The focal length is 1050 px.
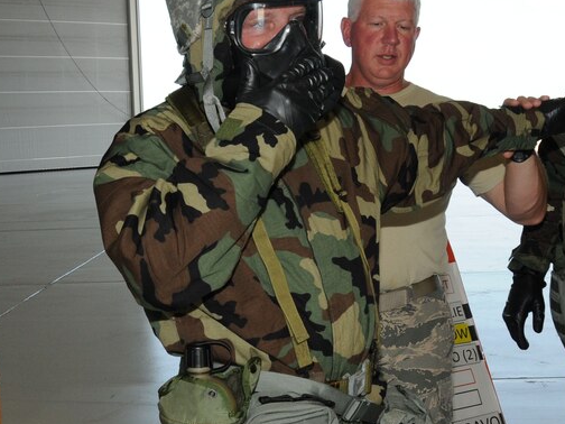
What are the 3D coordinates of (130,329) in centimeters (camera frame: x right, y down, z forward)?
(-109, 84, 751)

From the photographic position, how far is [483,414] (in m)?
4.03

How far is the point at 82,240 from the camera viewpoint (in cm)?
1251

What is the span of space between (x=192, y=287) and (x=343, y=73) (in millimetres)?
512

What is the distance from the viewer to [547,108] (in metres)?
2.64

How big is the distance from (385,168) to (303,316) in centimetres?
44

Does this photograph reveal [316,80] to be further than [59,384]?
No

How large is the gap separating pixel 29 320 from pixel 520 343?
5210mm

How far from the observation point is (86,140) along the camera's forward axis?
87.3 ft

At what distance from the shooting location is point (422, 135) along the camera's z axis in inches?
95.2

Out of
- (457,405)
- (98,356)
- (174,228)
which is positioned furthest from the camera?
(98,356)

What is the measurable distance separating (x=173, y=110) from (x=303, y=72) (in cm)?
31

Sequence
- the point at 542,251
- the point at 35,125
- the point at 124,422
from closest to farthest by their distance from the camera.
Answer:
1. the point at 542,251
2. the point at 124,422
3. the point at 35,125

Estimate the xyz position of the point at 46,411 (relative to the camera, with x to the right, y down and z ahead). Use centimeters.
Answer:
(-126, 106, 552)

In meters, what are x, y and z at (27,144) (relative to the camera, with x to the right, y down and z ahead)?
(-6.19, -1.64, 25.50)

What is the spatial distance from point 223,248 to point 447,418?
1530 millimetres

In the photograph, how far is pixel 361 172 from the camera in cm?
224

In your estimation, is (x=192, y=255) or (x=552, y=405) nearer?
(x=192, y=255)

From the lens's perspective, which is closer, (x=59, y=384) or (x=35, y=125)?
(x=59, y=384)

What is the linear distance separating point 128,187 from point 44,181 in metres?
21.6

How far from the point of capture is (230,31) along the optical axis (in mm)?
2000

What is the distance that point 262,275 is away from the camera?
6.74 ft

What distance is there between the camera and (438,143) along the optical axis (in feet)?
7.97
